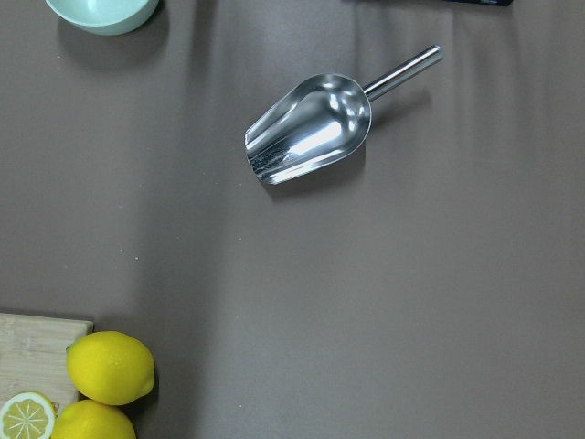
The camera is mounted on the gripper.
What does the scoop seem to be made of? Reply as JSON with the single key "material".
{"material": "metal"}

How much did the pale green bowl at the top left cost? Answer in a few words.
Can't tell from the photo

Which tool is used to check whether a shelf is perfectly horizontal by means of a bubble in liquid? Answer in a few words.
A spirit level

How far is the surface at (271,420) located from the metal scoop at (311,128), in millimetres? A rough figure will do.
320

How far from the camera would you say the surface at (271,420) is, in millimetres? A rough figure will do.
455

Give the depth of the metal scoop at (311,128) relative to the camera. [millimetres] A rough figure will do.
466

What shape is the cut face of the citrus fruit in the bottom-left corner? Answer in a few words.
Round, like a disc

